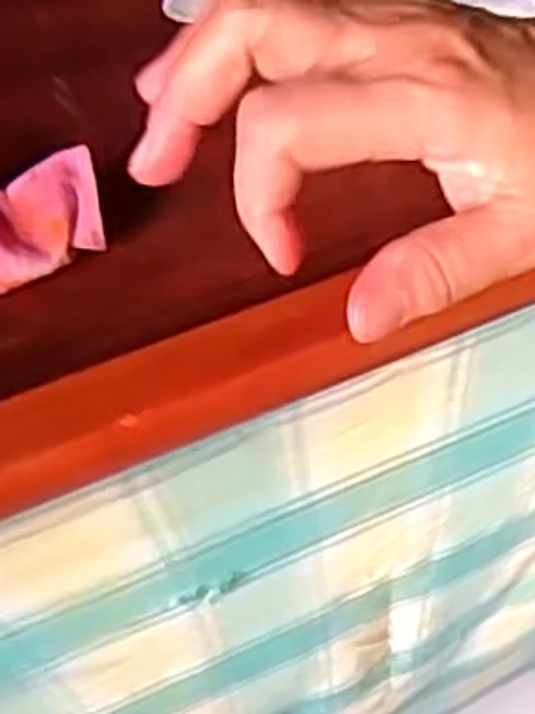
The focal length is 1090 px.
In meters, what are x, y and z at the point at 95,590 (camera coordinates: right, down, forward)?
(-0.074, 0.102, 0.481)

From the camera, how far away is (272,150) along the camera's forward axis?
28.7cm

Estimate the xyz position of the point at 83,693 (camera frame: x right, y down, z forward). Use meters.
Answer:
(-0.094, 0.173, 0.568)

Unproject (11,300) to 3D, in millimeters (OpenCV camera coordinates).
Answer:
(-96, -21, 431)

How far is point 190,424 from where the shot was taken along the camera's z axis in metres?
0.357

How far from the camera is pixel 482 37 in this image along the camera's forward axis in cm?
29.4

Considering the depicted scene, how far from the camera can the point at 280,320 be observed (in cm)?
36.9

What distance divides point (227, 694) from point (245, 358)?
37.4 centimetres

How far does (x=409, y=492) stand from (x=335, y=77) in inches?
12.13

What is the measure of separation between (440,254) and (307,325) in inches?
3.43

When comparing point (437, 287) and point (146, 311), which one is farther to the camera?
point (146, 311)

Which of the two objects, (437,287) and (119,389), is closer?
(437,287)

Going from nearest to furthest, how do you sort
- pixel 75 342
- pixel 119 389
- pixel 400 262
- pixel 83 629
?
pixel 400 262 → pixel 119 389 → pixel 75 342 → pixel 83 629

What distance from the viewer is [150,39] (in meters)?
0.510

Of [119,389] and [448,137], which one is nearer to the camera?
[448,137]

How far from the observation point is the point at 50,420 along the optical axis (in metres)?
0.347

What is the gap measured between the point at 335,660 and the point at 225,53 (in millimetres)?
505

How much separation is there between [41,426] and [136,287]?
102 mm

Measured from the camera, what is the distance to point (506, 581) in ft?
2.508

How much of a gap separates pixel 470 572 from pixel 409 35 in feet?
1.592

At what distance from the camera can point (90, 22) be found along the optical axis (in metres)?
0.512

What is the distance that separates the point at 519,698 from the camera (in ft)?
3.782

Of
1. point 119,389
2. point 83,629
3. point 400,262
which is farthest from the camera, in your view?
point 83,629
